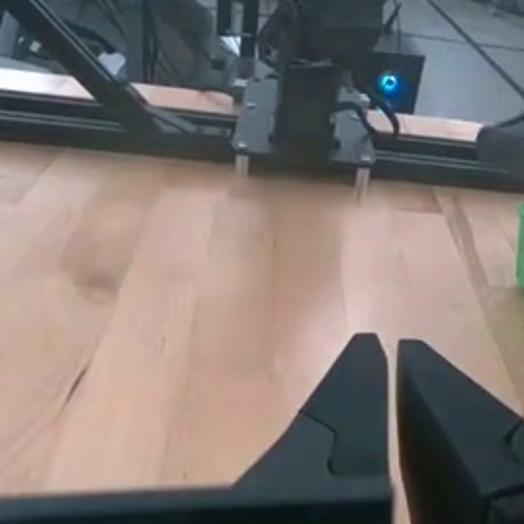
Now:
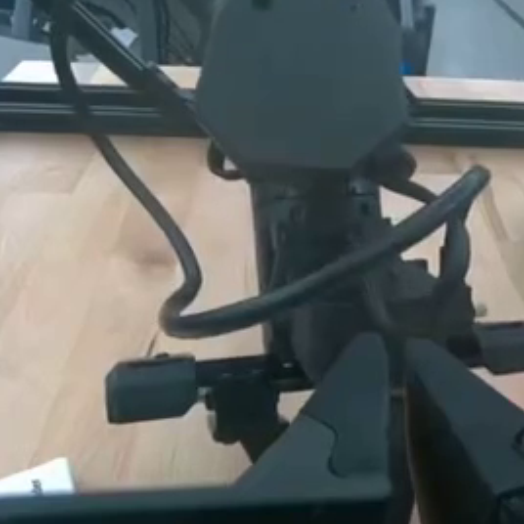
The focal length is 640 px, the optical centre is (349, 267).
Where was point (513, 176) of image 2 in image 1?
[495, 220]
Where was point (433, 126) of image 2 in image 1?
[414, 162]
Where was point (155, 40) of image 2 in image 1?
[141, 66]
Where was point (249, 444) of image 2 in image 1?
hidden
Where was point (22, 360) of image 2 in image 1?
out of view
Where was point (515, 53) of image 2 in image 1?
[501, 108]
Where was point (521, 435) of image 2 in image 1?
on the gripper
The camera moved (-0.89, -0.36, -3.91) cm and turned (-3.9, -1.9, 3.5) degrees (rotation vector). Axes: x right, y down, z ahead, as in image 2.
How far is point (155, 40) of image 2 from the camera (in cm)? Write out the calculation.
Same point in image 1: (141, 66)
Lens distortion: small
With the camera's turn undone = (141, 66) rotated by (3.9, 1.9, -3.5) degrees = (146, 32)
Parallax in x = 146 − 155 = -9 px, too small to triangulate
Depth ≈ 180.1 cm
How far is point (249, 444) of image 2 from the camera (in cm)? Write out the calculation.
Same point in image 1: hidden, so can't triangulate
Depth ≈ 25.1 cm
